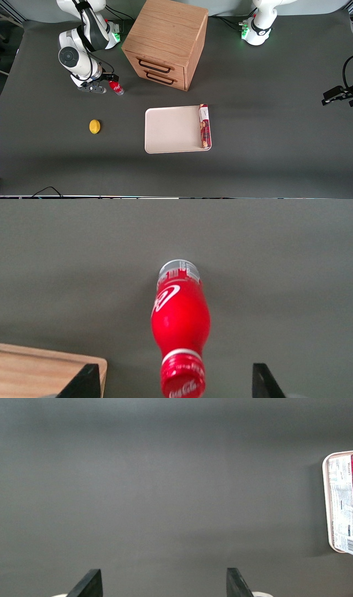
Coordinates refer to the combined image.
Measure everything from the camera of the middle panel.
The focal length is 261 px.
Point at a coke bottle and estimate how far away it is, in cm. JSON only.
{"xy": [180, 333], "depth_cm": 18.9}
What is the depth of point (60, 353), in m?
0.343
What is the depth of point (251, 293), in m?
0.343
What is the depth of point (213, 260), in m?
0.325
